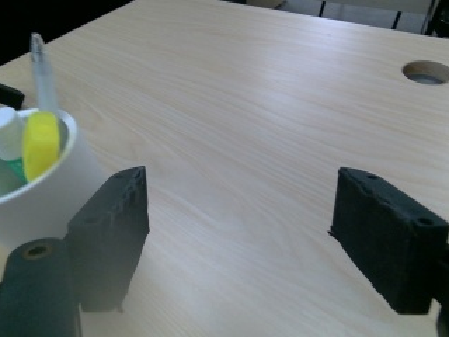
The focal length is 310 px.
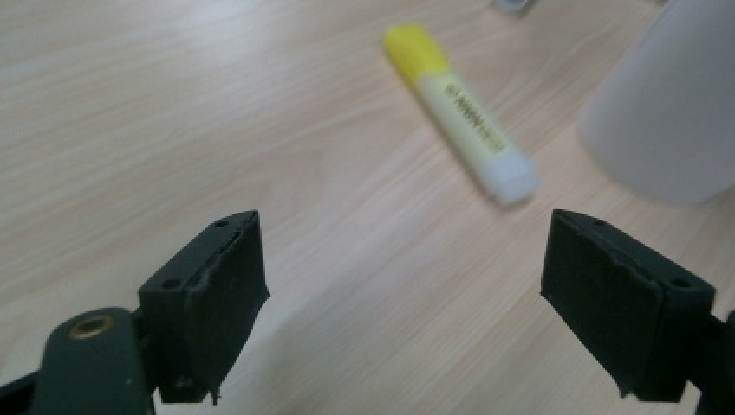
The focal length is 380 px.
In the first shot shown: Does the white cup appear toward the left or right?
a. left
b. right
a. left
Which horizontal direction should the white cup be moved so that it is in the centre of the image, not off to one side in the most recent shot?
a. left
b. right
a. left
